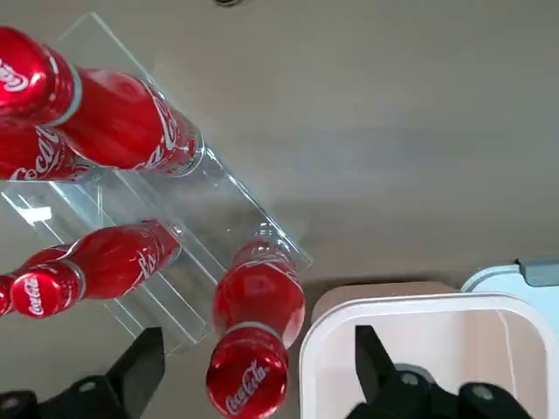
Question: Tell me the distance from the camera to the Coca-Cola bottle seen at (x=253, y=331). (Unit: mm) Leave out the unit.
Answer: 124

